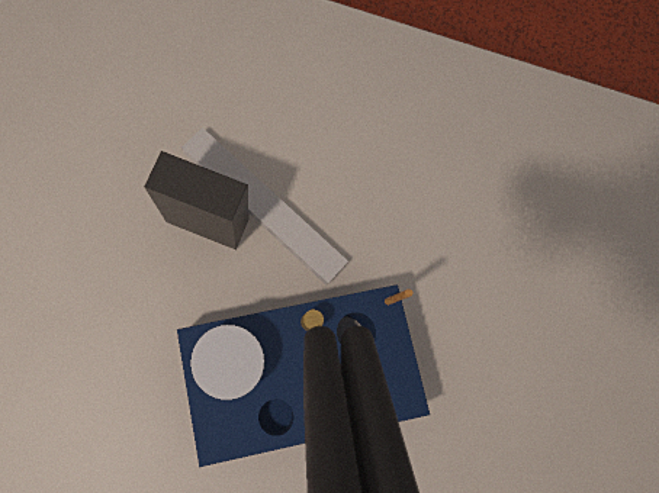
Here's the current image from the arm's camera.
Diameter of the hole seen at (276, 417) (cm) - 2 cm
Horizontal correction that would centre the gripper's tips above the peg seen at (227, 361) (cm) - 3 cm
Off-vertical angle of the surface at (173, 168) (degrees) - 90°
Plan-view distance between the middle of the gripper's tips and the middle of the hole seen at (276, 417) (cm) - 4 cm
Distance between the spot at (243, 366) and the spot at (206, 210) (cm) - 9 cm
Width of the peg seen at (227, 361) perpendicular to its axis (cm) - 4 cm
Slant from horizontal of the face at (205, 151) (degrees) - 0°
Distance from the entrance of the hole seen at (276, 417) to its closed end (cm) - 2 cm
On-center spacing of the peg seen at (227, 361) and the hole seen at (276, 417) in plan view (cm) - 5 cm
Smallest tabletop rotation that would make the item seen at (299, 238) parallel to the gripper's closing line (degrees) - 43°
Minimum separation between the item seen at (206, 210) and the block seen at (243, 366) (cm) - 5 cm
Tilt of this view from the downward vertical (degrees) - 14°
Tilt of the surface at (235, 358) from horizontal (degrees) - 0°
